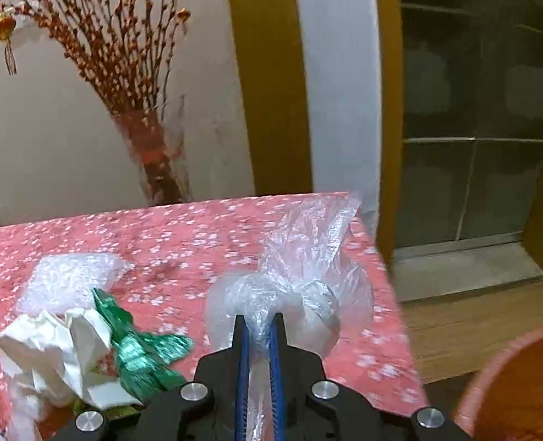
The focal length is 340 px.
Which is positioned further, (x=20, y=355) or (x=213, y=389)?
(x=20, y=355)

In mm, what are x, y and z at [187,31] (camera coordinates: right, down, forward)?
(-183, -428, 661)

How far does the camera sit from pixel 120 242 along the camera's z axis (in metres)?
0.374

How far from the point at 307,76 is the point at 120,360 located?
0.723 metres

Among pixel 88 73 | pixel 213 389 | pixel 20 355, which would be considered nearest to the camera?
pixel 213 389

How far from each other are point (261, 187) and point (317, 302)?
753mm

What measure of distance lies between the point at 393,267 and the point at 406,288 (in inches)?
4.96

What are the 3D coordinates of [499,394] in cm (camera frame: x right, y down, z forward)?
(18.7, 13.6, 20.2)

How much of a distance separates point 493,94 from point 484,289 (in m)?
0.772

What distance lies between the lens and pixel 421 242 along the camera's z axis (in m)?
1.338

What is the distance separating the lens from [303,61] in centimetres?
71.4

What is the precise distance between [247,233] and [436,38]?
1.000 metres

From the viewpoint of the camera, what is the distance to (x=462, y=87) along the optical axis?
3.257 ft

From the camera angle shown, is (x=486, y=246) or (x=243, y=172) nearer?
(x=243, y=172)

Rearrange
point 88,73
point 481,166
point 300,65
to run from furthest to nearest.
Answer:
point 481,166, point 300,65, point 88,73

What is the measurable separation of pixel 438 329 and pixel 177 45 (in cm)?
120.1

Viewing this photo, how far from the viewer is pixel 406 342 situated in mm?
223

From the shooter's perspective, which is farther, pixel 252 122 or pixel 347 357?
pixel 252 122

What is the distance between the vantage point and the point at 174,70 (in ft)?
2.332

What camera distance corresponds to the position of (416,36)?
907 mm

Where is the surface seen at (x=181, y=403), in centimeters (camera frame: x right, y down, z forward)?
(-2.0, 4.2, 6.8)

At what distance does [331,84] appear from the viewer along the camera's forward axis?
75.4cm

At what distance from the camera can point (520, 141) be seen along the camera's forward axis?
108.8 centimetres
